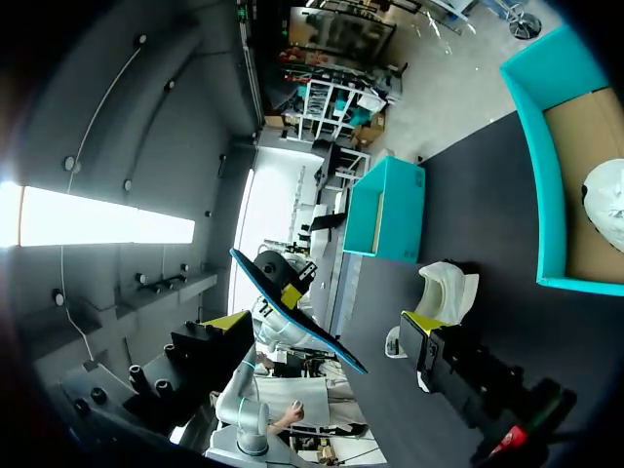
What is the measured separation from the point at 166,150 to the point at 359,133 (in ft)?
10.96

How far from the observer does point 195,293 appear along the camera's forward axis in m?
3.43

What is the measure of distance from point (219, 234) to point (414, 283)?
199.01 inches

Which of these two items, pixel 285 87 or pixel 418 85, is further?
pixel 285 87

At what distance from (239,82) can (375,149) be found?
2867 millimetres

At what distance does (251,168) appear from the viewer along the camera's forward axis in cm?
475.5

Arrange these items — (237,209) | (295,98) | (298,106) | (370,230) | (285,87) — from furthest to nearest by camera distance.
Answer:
(237,209) > (298,106) > (295,98) > (285,87) > (370,230)

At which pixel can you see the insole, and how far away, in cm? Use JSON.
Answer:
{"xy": [297, 314], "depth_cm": 27.0}

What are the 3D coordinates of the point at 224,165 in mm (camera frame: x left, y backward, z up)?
(2680, -4623, 1951)

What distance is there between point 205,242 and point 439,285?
5.26 metres

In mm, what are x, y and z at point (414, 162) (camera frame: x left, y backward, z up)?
(-983, -2046, 874)

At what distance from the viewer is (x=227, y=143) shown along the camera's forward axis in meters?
4.50

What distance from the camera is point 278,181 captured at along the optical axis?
16.092 ft

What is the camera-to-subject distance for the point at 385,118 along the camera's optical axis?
9.927ft

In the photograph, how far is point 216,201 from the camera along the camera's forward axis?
4.62m

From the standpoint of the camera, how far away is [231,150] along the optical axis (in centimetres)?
465.3

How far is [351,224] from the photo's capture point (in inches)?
35.30

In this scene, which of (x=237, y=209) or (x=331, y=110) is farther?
(x=237, y=209)
